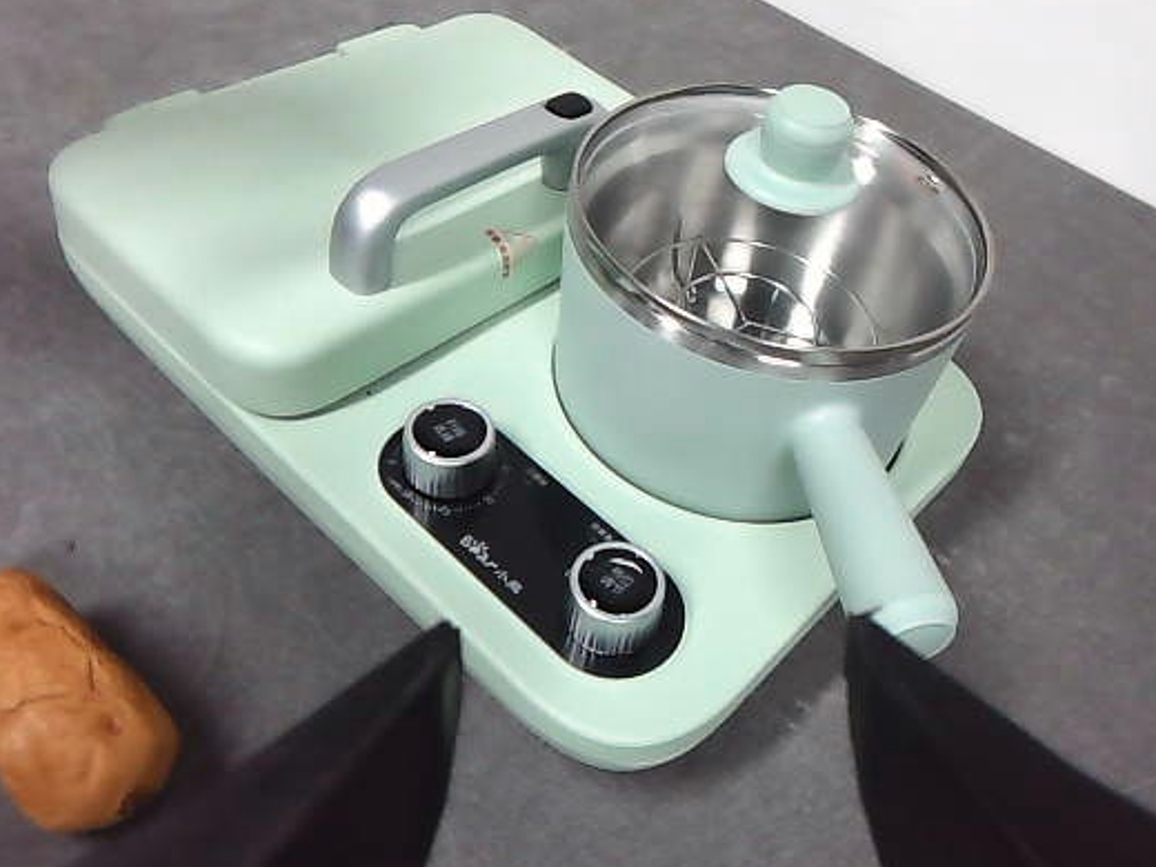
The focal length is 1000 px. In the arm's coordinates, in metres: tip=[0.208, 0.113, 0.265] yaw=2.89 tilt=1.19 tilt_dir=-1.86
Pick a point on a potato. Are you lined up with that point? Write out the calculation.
Potato: pixel (47, 696)
Going straight down, the gripper lands: below the image
Offset right in the image ≈ -0.160 m
Offset up in the image ≈ 0.091 m
Image right, in the arm's axes = (cos(yaw), sin(yaw)) = (cos(2.89), sin(2.89)) = (-0.969, 0.249)
Image up, in the arm's axes = (-sin(yaw), cos(yaw)) = (-0.249, -0.969)
Move = offset right × image right + offset up × image up = -0.160 × (-0.969, 0.249) + 0.091 × (-0.249, -0.969) = (0.132, -0.128) m
Goal = tip + move = (0.208, 0.113) + (0.132, -0.128) = (0.340, -0.015) m
Distance to move = √(0.132² + (-0.128)²) = 0.184 m
Lined up (within 0.02 m)? 0.184 ≥ 0.02, so no
